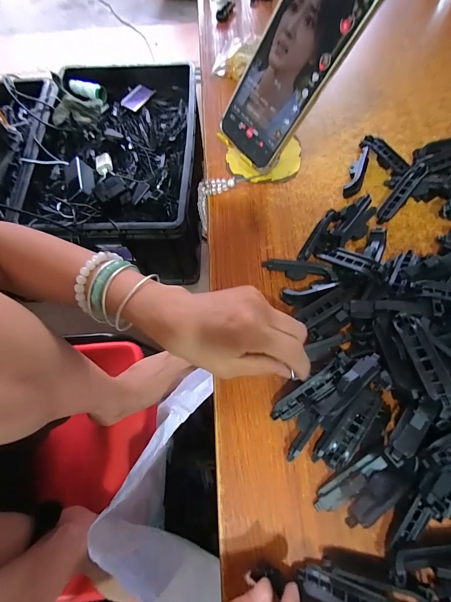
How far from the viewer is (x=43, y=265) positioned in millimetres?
265

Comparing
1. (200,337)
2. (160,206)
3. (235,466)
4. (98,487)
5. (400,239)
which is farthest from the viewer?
(160,206)

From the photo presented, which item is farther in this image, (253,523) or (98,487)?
(98,487)

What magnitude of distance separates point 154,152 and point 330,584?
37.10 inches

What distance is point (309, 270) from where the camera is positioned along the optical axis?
30.0 cm

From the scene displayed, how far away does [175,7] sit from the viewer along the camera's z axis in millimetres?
1608

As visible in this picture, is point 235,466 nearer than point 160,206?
Yes

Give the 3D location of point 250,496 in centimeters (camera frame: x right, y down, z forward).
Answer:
(2.1, 16.0, 23.5)

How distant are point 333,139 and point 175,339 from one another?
33.7 cm

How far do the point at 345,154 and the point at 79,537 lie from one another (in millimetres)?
558

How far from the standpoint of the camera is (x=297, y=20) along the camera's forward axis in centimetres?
26.8

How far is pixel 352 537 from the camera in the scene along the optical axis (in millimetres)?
220

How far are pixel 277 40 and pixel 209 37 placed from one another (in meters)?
0.29

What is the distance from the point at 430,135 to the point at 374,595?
19.18 inches

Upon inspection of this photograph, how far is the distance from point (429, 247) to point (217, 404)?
0.28 meters

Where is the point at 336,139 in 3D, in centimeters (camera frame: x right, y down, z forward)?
(14.3, -20.7, 38.6)

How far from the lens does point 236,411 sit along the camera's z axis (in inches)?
10.31

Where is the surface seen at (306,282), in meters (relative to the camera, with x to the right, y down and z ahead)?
(0.085, -0.019, 0.308)

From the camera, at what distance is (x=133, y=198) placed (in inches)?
30.19

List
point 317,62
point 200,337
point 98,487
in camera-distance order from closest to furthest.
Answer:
1. point 200,337
2. point 317,62
3. point 98,487

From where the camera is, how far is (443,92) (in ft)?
1.35

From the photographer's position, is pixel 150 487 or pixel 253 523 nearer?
pixel 253 523

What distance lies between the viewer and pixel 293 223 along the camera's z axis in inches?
13.33
